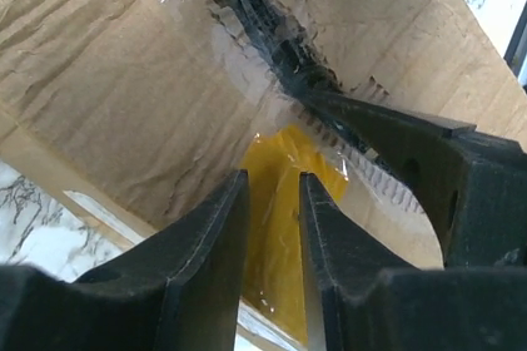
the yellow sticker at column 276, row 159 depth along approach from the gripper tips:
0.9 centimeters
